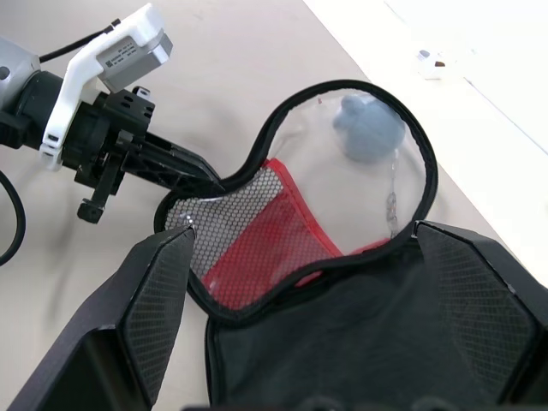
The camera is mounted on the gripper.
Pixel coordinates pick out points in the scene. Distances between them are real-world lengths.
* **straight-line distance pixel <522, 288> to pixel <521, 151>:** 511 mm.
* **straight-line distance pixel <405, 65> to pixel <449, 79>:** 76 mm.
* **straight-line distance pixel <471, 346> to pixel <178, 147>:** 207 mm.
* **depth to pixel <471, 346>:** 77 mm.
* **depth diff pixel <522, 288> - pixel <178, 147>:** -172 mm.
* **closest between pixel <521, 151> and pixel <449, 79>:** Pixel <521, 151>.
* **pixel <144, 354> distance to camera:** 68 mm.
